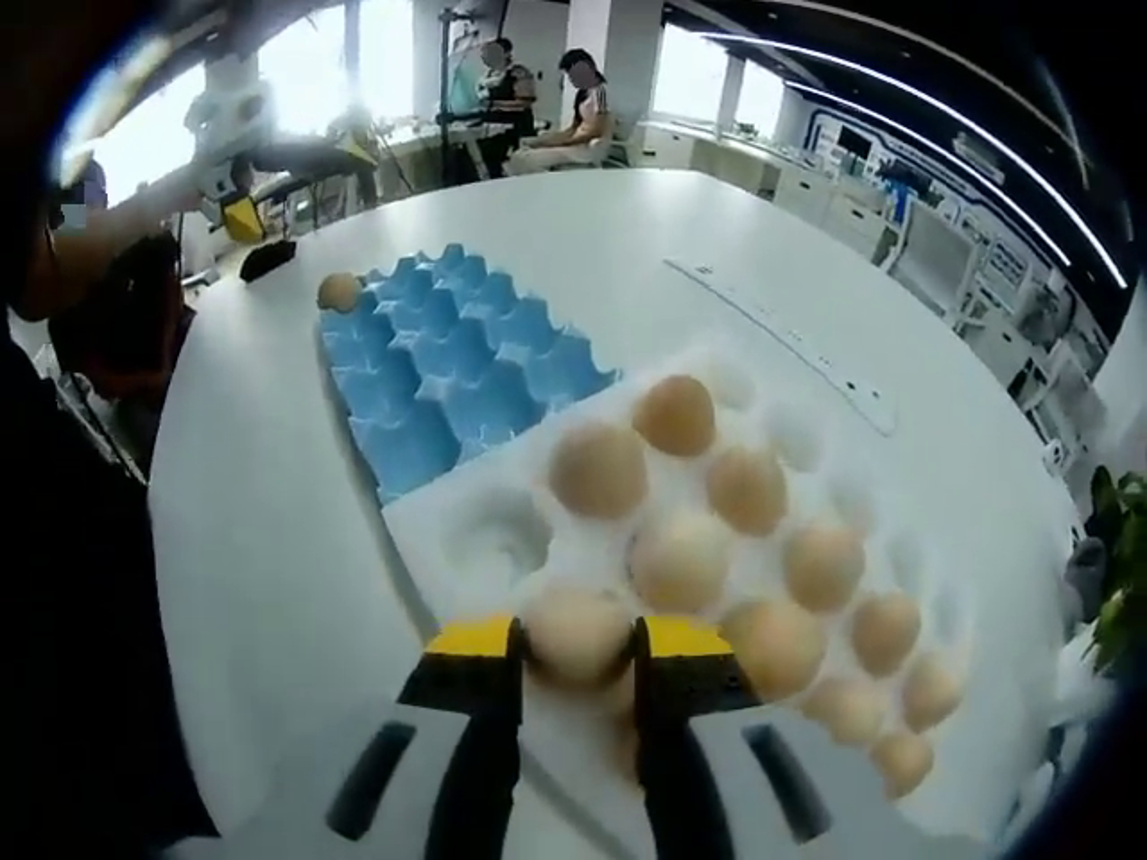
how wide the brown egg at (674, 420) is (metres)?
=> 0.04
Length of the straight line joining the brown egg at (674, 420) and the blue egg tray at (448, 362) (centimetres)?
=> 14
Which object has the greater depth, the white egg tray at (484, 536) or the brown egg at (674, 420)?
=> brown egg
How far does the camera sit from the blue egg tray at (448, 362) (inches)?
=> 9
